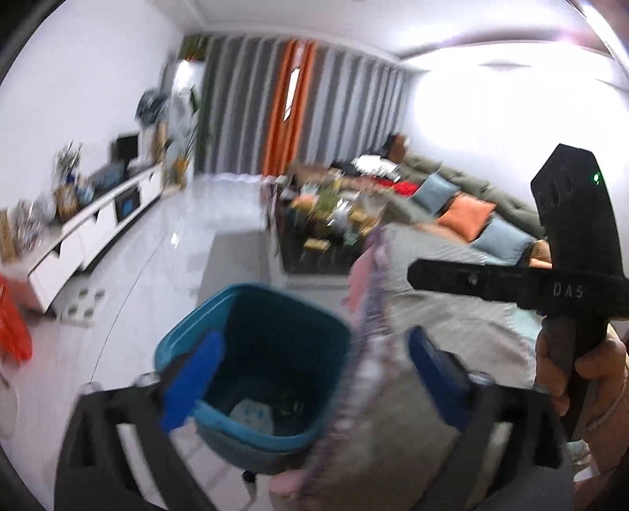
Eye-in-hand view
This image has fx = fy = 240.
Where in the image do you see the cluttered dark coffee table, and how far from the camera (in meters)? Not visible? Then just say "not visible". 330,220, 1.1 m
